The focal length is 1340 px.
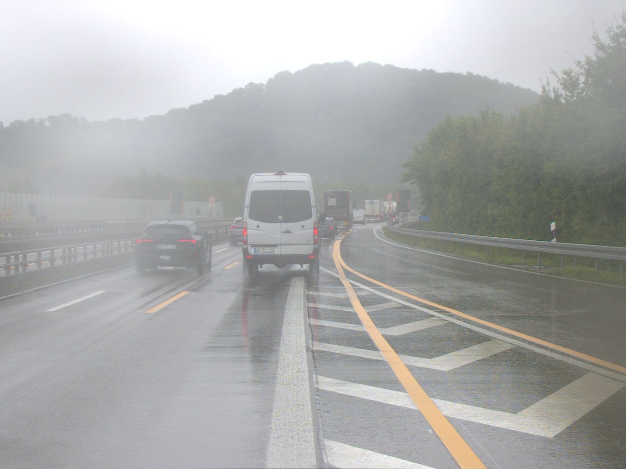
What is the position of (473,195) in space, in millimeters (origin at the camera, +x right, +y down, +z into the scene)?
(9514, -2322, 79567)

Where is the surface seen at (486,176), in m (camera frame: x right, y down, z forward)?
(9.46, -3.12, 73.20)

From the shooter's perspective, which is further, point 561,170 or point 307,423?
point 561,170

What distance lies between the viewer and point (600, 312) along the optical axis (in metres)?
27.0

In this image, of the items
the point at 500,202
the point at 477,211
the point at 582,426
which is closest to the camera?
the point at 582,426

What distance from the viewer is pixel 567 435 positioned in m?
9.38

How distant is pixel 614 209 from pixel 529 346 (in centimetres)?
2968

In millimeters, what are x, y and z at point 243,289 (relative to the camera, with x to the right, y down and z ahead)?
(-1723, 1367, 33203)

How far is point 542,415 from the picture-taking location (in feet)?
33.7

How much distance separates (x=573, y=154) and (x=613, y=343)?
90.7 feet

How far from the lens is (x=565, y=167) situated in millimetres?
49672

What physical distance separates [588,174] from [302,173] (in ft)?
60.9

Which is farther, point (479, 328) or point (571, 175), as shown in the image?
point (571, 175)

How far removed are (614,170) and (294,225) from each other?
14.8 metres

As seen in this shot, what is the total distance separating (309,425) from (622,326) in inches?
712

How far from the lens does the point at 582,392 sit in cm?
1173

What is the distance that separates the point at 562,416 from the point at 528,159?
51.2 metres

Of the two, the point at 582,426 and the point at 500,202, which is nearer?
the point at 582,426

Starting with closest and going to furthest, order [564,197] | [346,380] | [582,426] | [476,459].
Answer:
1. [476,459]
2. [582,426]
3. [346,380]
4. [564,197]

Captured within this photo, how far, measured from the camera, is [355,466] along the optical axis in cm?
817

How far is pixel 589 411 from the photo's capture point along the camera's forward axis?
34.2ft

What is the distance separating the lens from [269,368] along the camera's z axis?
33347 millimetres

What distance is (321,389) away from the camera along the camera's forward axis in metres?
11.9
